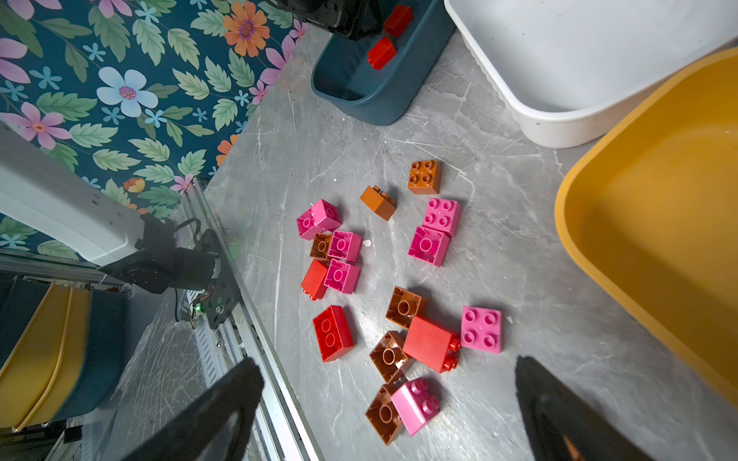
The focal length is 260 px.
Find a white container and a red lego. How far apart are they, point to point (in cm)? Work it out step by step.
White container: pixel (572, 60), depth ~ 26.3 cm
Red lego: pixel (331, 327), depth ~ 29.5 cm
Offset in the image plane ~ 36.5 cm
Depth offset = 29.5 - 26.3 = 3.2 cm
Distance = sqrt(offset in the image plane**2 + depth offset**2) = sqrt(36.5**2 + 3.2**2) = 36.6 cm
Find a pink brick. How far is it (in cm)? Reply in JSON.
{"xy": [480, 320], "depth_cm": 22.1}
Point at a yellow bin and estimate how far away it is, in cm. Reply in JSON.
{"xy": [647, 200], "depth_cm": 20.0}
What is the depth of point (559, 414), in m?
0.072
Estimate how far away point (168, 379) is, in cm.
46.3
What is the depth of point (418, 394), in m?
0.227
